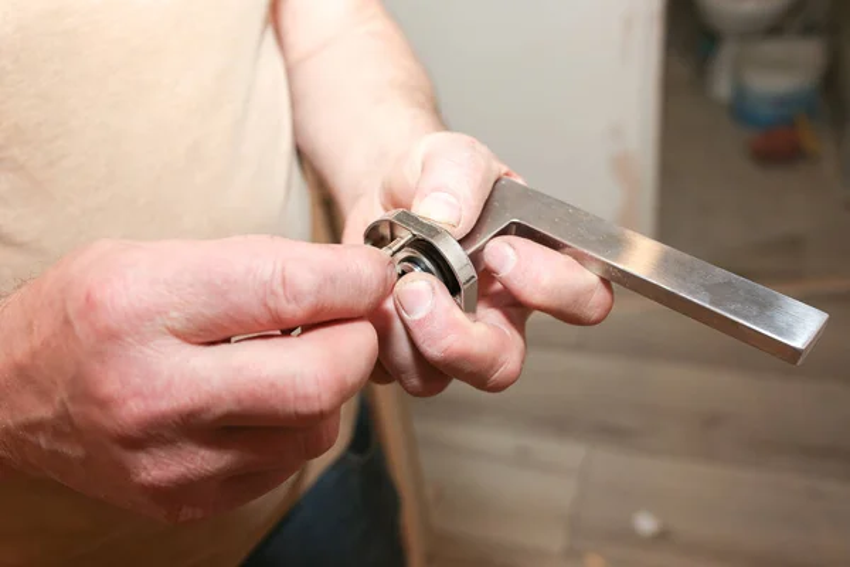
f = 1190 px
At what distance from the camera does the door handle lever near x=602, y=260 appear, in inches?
15.0 in.
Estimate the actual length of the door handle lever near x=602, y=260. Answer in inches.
5.7 in.
